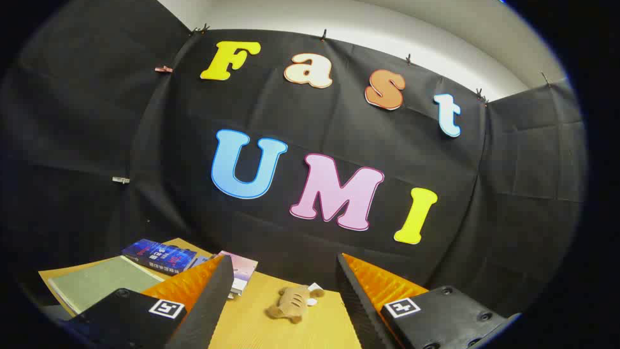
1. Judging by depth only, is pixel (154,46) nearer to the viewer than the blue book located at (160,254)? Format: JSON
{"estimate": false}
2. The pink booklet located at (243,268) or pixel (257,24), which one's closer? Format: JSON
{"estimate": "pink booklet located at (243,268)"}
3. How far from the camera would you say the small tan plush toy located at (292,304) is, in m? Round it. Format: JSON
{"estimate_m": 0.55}
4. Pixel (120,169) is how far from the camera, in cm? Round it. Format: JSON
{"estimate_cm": 81}
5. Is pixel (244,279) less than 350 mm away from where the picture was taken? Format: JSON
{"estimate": false}
